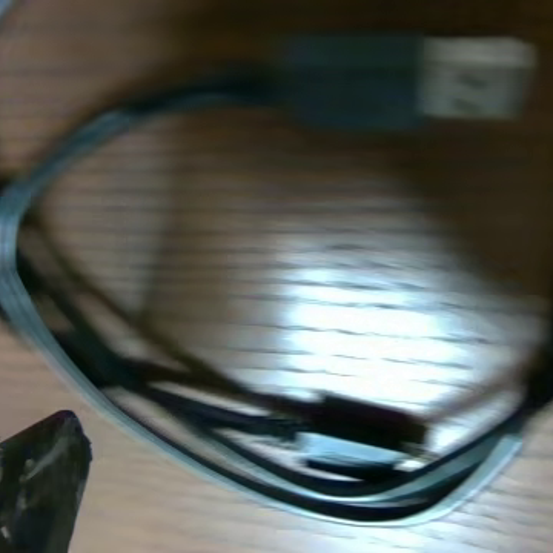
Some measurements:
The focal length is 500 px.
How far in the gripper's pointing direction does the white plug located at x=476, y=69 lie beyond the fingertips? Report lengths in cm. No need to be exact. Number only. 1
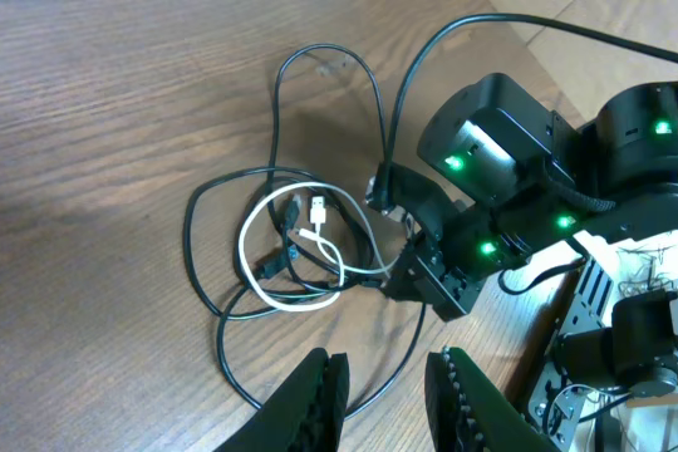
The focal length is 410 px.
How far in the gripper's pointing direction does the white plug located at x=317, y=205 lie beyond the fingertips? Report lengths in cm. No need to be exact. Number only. 30
